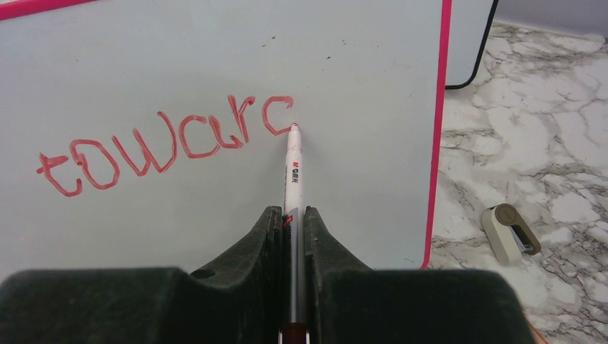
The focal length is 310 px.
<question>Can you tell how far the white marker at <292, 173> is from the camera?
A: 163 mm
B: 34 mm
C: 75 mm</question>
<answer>A</answer>
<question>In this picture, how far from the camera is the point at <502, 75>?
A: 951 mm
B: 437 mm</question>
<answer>B</answer>
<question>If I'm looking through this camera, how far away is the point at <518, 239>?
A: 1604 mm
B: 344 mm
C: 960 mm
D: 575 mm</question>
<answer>B</answer>
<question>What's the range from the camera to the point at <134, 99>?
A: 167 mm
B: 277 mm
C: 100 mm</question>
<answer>A</answer>
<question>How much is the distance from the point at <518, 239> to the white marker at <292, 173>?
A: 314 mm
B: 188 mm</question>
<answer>A</answer>
